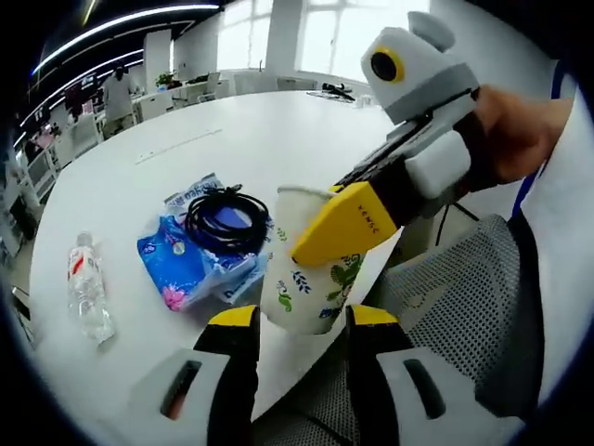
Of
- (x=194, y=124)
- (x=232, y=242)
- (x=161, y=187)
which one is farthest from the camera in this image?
(x=194, y=124)

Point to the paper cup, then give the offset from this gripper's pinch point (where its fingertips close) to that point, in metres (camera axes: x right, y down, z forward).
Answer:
(306, 270), offset (0.004, -0.025, -0.027)

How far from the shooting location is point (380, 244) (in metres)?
0.269

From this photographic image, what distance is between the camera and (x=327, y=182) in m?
0.366

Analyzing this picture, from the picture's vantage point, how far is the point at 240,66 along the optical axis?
295.8cm

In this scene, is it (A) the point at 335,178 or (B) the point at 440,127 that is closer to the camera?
(B) the point at 440,127

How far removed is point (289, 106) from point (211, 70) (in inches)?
175.54

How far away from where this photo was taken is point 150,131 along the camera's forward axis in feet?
1.766

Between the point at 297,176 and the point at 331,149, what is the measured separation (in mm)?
182

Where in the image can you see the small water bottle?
[86,296]

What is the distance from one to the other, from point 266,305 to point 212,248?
12.1 cm

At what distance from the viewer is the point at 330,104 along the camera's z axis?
1018 mm

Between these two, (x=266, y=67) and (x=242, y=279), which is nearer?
(x=242, y=279)

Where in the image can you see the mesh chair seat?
(455, 307)

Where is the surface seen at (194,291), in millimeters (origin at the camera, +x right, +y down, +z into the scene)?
(-95, 61, 144)

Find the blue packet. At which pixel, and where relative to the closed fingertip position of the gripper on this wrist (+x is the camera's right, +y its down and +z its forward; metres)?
(181, 266), offset (-0.130, -0.002, 0.055)

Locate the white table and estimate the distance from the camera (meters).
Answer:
[278,138], 0.500 meters

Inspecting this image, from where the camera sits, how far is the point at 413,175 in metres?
0.072

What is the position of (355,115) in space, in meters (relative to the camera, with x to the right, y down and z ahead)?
(0.266, -0.541, 0.879)

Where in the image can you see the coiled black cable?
(227, 216)

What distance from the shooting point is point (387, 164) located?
7.7 cm

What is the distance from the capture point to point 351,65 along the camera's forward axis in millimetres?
1879

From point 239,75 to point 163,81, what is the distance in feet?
7.456
